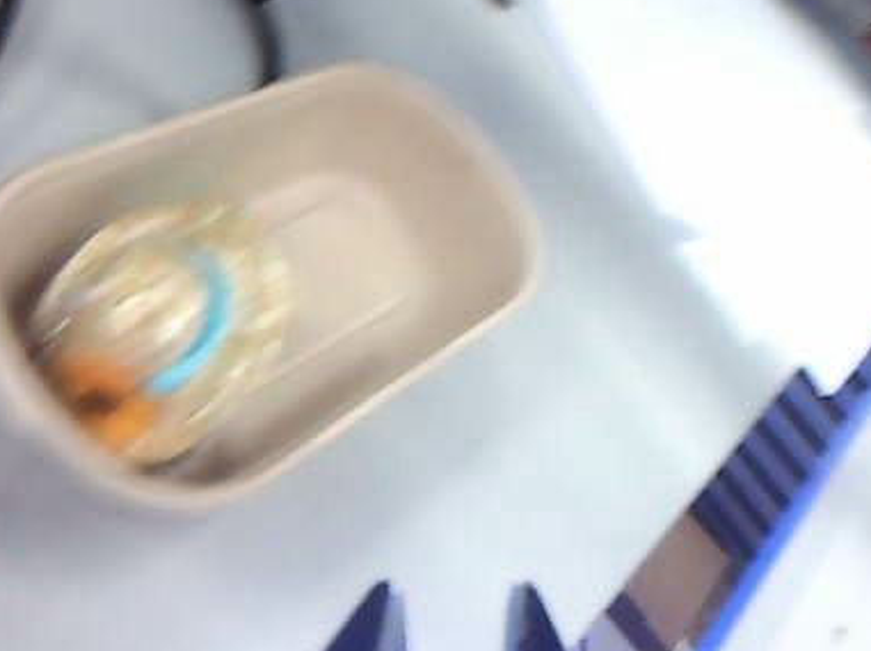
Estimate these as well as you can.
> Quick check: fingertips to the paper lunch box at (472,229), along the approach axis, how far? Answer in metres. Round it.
0.27 m
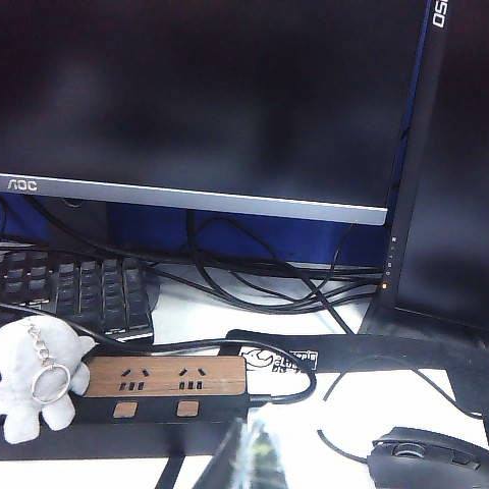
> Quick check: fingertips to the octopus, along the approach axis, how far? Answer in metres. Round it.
0.13 m
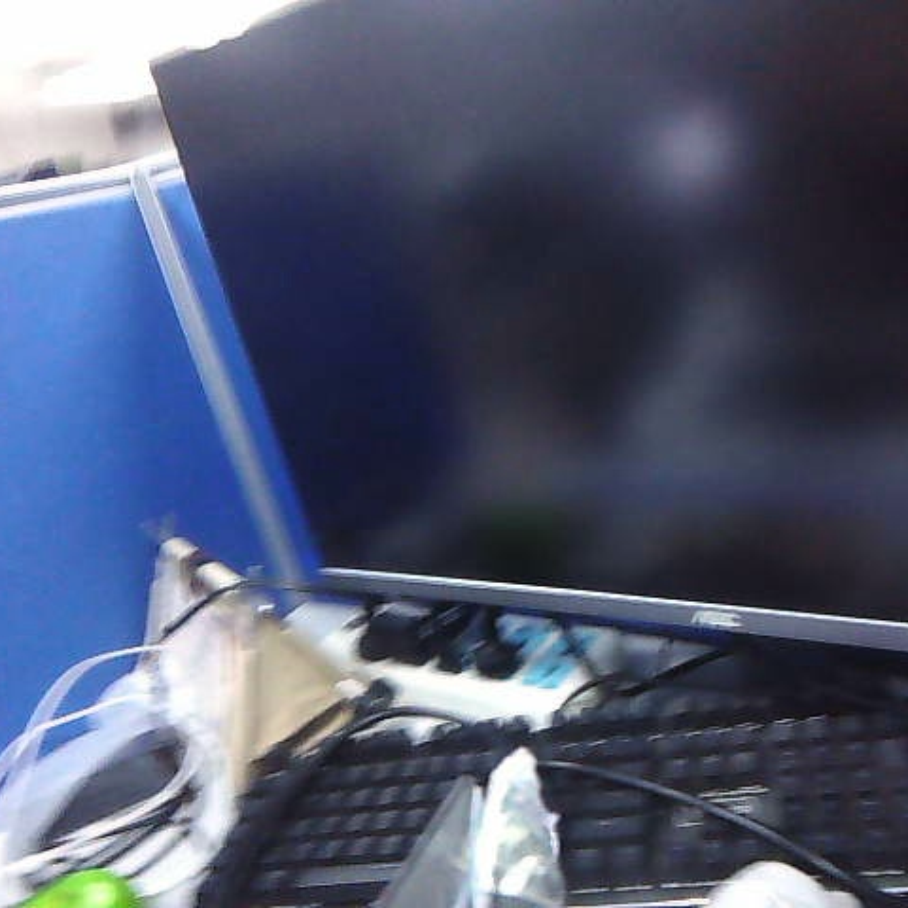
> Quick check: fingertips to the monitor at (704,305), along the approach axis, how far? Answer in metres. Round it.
0.32 m
